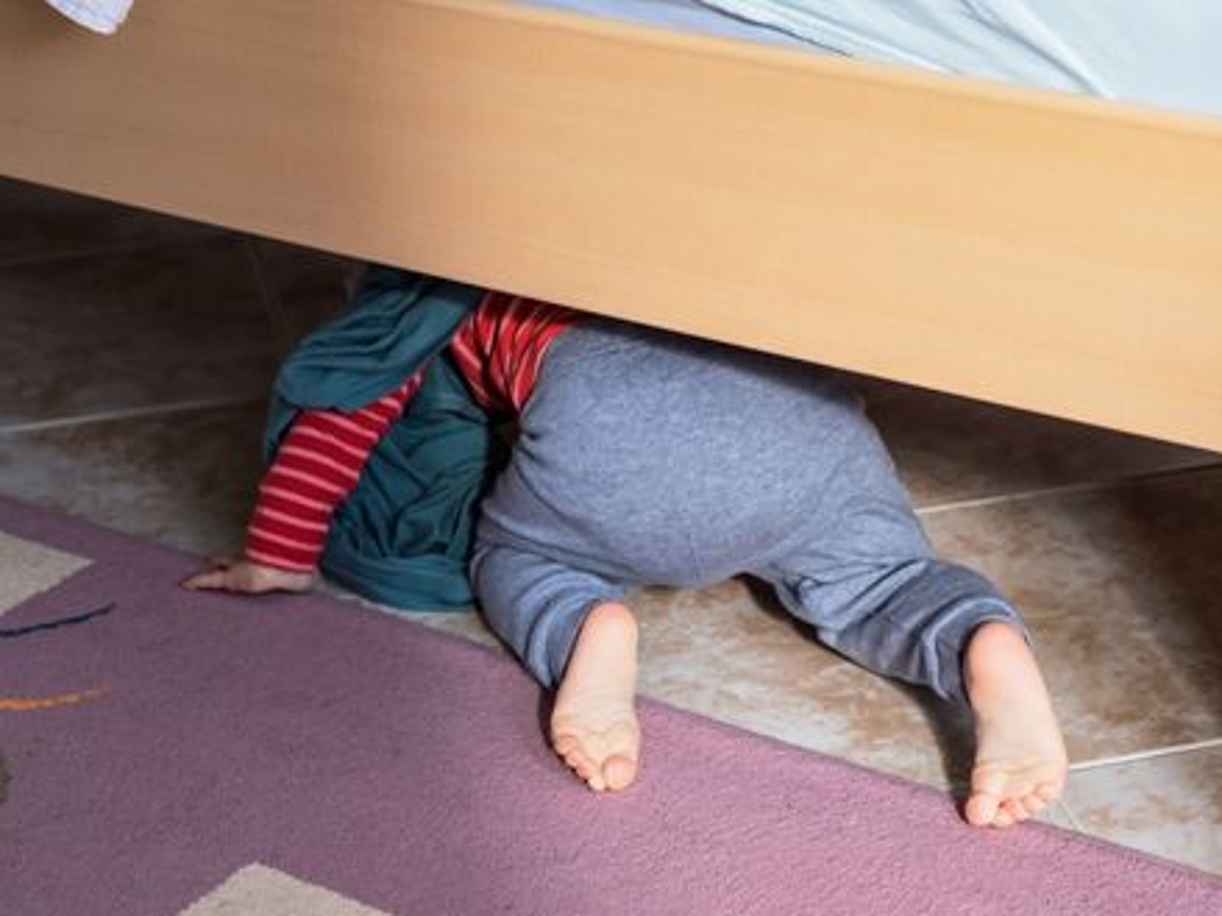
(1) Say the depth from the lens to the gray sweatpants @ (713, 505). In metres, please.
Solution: Depth: 2.440 m.
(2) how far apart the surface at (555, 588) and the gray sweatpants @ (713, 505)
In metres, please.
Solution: About 0.127 m apart.
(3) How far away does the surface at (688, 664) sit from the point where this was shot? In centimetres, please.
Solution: 248.8 cm, roughly.
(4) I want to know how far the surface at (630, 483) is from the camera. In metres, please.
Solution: The camera is 2.440 m from the surface at (630, 483).
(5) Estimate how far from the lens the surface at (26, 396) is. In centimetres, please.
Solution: That's 290.5 cm.
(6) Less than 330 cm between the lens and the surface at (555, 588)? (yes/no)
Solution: Yes
